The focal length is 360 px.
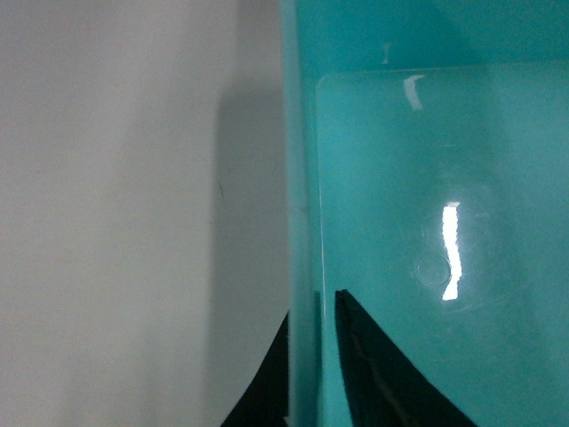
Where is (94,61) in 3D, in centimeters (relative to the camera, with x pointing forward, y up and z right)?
(20.4, 9.0, -11.0)

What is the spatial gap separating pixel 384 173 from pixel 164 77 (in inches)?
5.05

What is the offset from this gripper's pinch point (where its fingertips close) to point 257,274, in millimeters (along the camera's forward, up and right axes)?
(62, -1, -23)

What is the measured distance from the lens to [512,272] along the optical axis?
0.509ft

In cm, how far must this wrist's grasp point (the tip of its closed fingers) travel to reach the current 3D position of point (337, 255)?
5.9

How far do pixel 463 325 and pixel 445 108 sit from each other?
0.10 meters

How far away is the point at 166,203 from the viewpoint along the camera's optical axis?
0.566 feet

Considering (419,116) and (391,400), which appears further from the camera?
(419,116)

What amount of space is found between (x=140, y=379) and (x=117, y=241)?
6.2 centimetres

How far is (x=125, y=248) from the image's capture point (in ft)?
0.55

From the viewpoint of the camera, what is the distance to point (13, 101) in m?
0.20

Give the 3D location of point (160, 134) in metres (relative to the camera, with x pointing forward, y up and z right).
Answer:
(0.185, 0.044, -0.066)

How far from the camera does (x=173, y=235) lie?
6.59 inches

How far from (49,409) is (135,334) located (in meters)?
0.04

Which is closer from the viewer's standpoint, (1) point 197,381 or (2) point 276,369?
(2) point 276,369

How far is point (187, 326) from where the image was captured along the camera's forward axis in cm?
15.8

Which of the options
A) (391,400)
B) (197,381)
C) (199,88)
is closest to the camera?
(391,400)

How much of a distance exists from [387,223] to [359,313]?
0.08 metres

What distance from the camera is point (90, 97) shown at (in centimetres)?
19.6

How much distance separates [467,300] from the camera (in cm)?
15.2

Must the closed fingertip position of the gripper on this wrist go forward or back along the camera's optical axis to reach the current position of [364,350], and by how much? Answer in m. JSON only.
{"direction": "back", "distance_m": 0.025}

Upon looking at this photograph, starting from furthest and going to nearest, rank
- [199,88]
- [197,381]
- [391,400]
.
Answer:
[199,88] > [197,381] > [391,400]

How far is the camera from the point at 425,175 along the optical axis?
16.7 centimetres

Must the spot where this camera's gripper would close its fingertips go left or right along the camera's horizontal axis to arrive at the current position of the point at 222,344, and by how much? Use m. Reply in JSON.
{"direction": "left", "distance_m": 0.038}

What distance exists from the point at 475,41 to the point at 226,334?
0.583 feet

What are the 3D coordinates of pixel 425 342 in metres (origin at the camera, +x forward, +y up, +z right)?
(0.150, -0.051, 0.056)

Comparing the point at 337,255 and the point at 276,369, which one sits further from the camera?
the point at 337,255
